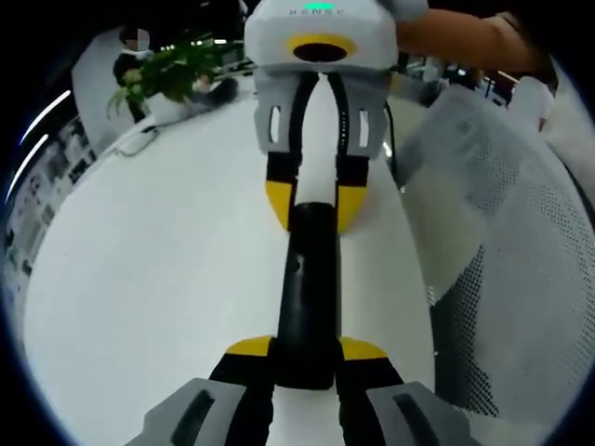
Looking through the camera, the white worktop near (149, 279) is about 147 millimetres away.
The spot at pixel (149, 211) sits 203 millimetres from the camera.
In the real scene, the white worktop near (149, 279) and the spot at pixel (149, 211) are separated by 112 millimetres, point to point.
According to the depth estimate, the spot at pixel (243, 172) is 235 millimetres from the camera.
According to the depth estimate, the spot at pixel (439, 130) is 186 millimetres from the camera.
